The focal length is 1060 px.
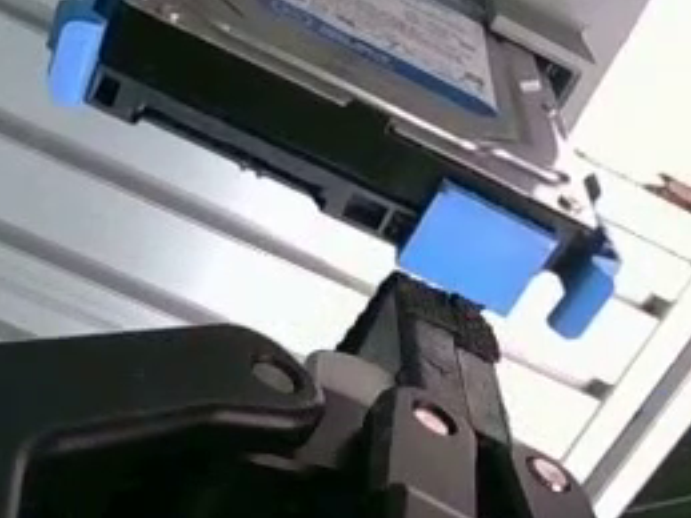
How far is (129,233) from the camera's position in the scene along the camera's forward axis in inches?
15.23

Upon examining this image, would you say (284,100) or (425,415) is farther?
(284,100)

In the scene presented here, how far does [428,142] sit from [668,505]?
1322 mm

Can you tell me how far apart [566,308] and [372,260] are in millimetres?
182

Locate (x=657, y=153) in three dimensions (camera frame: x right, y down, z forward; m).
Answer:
(0.106, -0.035, 0.365)

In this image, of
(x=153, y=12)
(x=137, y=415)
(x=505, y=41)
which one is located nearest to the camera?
(x=137, y=415)

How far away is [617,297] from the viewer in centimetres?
39.1

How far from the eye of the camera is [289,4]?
238mm

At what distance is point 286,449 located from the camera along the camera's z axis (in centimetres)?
11.1

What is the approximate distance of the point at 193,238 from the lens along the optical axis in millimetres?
386

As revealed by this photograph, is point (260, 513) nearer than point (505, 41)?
Yes

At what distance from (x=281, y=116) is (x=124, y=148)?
7.12 inches

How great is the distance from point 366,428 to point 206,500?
2.3cm

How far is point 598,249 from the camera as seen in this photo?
210mm

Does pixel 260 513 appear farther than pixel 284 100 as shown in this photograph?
No

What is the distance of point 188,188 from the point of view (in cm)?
37.9

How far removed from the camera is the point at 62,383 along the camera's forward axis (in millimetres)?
96

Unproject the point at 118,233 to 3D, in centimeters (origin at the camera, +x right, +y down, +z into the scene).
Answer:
(-8.2, -0.9, 38.7)

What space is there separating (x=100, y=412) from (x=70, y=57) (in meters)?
0.113

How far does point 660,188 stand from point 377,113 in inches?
7.93

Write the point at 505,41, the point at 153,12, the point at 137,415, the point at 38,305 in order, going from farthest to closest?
the point at 38,305, the point at 505,41, the point at 153,12, the point at 137,415

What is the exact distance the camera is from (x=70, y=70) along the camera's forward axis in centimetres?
19.4

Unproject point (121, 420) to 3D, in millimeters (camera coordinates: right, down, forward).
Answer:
(-20, 15, 95)
